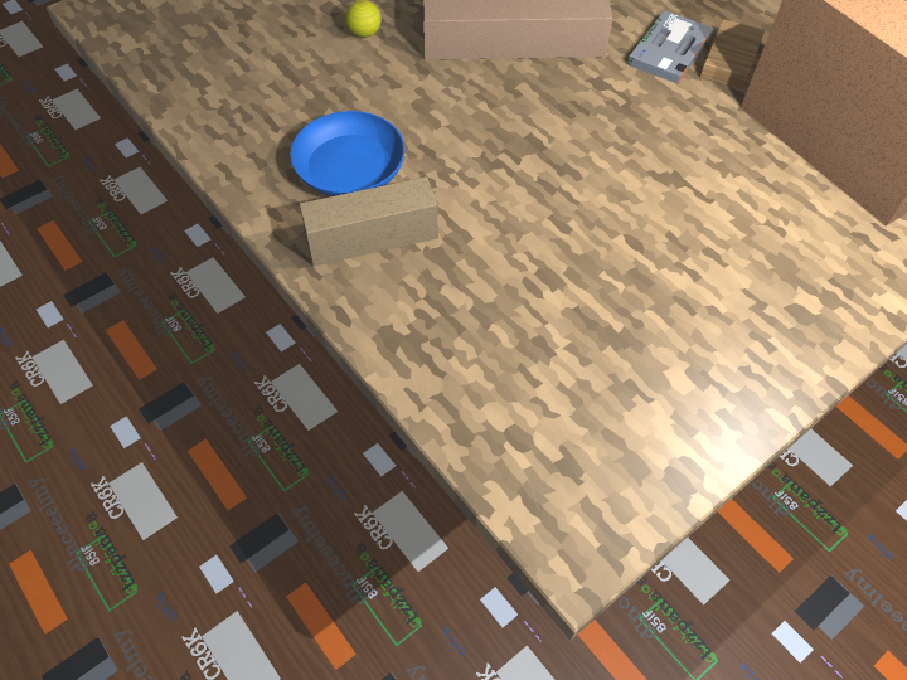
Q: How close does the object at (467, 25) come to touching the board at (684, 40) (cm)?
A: 2.8
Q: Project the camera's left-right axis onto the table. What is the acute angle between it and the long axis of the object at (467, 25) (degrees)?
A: 2
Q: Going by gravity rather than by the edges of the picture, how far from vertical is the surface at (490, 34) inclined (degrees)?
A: 0
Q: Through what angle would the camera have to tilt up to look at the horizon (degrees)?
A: 57
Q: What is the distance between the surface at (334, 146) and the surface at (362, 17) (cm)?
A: 19.1
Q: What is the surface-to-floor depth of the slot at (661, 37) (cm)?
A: 0.8
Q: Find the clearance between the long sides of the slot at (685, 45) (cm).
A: 1.4
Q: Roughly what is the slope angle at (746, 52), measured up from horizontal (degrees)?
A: 0
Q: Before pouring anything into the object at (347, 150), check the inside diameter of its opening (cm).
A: 11.8
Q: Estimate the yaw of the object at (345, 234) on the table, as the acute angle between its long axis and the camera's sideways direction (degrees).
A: 17
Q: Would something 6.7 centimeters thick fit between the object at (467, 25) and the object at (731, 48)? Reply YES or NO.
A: YES
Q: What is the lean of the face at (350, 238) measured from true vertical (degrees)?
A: 0
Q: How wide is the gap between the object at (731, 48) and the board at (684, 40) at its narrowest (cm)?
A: 0.6
